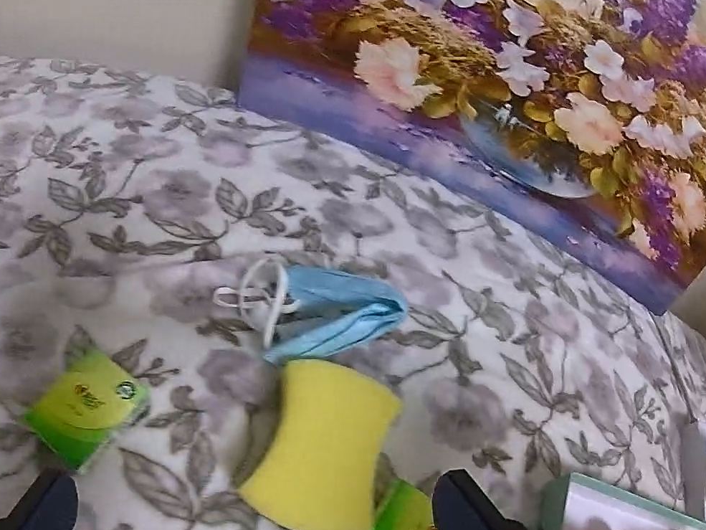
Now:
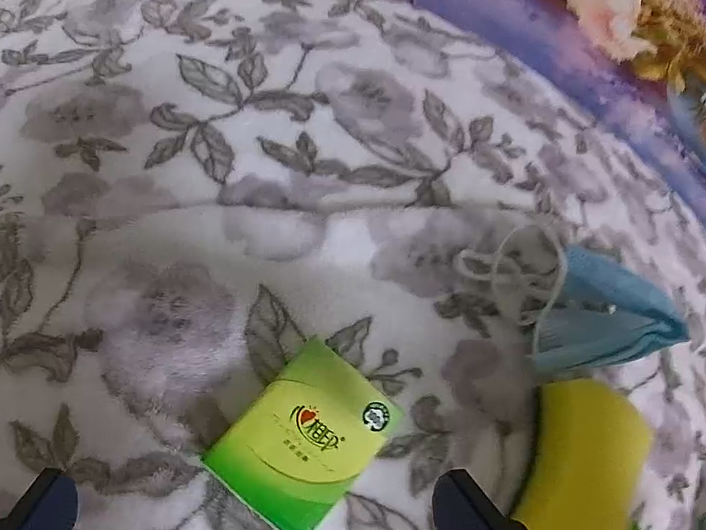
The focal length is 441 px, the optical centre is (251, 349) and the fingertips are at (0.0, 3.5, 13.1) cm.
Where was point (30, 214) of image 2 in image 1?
out of view
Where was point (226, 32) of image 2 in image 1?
[84, 157]
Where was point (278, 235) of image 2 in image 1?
[86, 292]
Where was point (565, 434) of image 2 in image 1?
[288, 406]
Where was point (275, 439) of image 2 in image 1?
[63, 404]
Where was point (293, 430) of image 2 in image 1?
[73, 398]
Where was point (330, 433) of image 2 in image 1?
[95, 400]
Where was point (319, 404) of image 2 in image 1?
[89, 383]
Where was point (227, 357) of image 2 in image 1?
[53, 367]
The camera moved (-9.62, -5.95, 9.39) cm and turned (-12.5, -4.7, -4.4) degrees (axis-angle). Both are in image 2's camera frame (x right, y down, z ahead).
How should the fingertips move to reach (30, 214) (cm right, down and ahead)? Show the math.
Same point in image 1: out of view, so can't triangulate
Estimated depth ≈ 18.2 cm
Right of the camera ≈ -10.4 cm
Down from the camera ≈ -6.3 cm
Offset = (right, down, depth) - fingertips = (-10.4, -6.3, 18.2) - (0.0, 3.5, 13.1) = (-10.4, -9.8, 5.1) cm
Would the fingertips close on that exact spot? no
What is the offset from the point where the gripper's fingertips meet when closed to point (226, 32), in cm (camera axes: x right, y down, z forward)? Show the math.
Same point in image 1: (84, 157)
Lens distortion: too large to triangulate
Estimated depth ≈ 23.7 cm
Right of the camera ≈ -1.7 cm
Down from the camera ≈ -21.0 cm
Offset = (right, down, depth) - fingertips = (-1.7, -21.0, 23.7) - (0.0, 3.5, 13.1) = (-1.7, -24.5, 10.6) cm
Would the fingertips close on that exact spot? no
